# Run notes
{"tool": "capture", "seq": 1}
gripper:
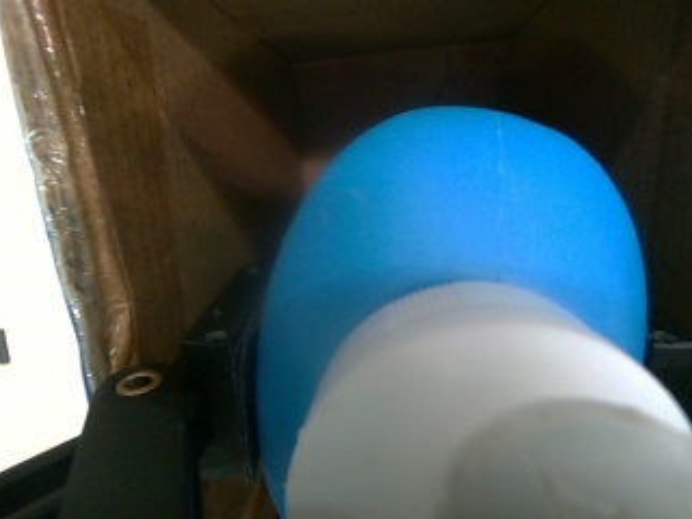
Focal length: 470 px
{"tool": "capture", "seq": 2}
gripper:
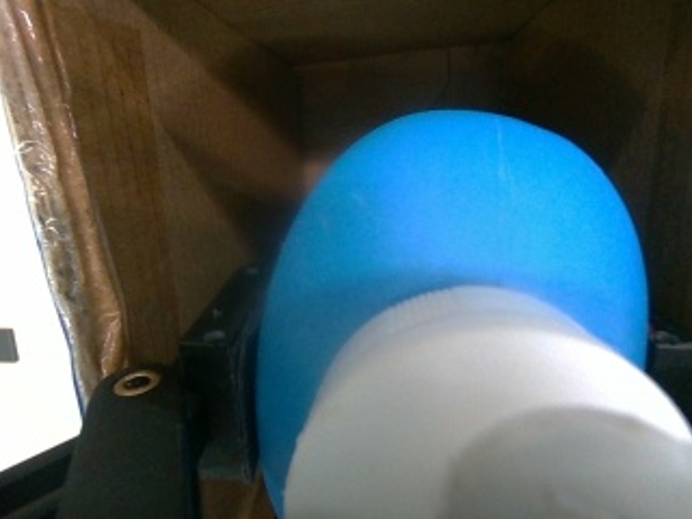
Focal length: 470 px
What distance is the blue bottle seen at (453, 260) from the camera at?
The blue bottle seen at (453, 260) sits about 6.7 cm away.

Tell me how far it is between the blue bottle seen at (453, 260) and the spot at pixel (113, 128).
My estimate is 5.6 cm.

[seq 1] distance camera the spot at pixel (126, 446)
The spot at pixel (126, 446) sits about 5.9 cm away.

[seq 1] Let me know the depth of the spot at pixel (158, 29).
Its depth is about 8.6 cm.

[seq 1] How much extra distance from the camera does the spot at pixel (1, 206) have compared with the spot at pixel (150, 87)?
It's 17.7 cm deeper.

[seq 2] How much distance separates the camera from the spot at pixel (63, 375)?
28.5 cm or so.

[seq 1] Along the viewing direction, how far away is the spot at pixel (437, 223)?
About 6.9 cm.

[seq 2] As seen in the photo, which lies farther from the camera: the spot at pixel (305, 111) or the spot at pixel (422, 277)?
Farther: the spot at pixel (305, 111)

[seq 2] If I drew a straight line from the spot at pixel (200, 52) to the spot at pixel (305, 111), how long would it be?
Approximately 10.9 cm.

